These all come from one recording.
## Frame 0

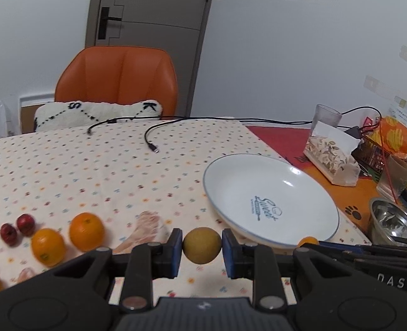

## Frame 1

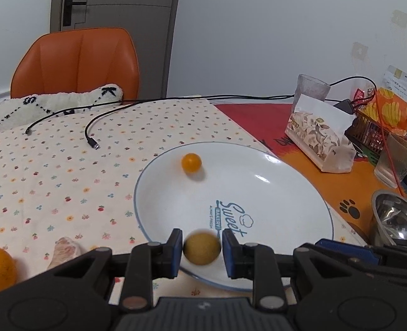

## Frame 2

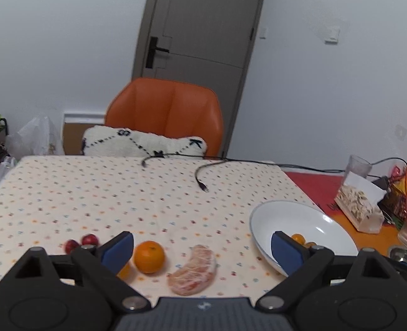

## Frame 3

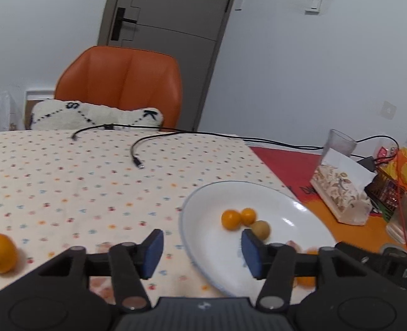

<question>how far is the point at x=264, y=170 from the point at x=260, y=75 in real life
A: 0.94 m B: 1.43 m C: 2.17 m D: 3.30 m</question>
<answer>A</answer>
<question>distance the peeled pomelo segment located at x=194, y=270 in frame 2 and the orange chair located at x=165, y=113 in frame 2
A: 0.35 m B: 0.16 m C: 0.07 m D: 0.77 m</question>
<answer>D</answer>
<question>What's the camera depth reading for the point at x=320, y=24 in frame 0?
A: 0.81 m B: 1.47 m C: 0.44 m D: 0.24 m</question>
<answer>A</answer>
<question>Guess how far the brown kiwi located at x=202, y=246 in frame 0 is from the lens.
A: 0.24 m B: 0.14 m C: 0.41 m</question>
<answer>B</answer>
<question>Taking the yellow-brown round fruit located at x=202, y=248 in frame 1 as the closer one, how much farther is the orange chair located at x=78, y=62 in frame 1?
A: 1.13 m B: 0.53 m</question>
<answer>B</answer>
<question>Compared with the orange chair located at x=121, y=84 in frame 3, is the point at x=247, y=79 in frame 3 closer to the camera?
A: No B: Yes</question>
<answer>A</answer>
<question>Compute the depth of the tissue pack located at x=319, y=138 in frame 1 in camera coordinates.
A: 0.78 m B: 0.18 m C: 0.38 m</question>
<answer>C</answer>
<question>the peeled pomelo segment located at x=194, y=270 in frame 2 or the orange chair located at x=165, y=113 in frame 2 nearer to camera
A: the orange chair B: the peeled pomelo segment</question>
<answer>B</answer>
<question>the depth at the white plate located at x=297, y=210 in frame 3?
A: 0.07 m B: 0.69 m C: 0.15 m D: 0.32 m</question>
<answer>D</answer>
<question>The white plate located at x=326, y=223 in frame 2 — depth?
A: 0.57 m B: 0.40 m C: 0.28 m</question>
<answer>B</answer>
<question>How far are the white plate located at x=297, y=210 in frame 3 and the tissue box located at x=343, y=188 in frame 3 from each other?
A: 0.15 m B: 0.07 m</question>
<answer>A</answer>
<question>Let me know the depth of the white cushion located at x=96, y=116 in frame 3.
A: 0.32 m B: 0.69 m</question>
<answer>B</answer>
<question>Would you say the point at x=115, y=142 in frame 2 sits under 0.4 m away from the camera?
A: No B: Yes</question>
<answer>A</answer>
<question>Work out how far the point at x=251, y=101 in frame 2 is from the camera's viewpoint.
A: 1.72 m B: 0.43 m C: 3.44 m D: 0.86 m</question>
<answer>A</answer>
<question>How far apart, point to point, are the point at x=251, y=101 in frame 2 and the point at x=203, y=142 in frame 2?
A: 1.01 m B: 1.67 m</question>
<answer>A</answer>
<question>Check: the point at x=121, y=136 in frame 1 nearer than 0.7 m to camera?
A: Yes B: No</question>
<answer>A</answer>
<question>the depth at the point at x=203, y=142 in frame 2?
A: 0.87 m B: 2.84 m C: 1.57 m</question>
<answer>A</answer>
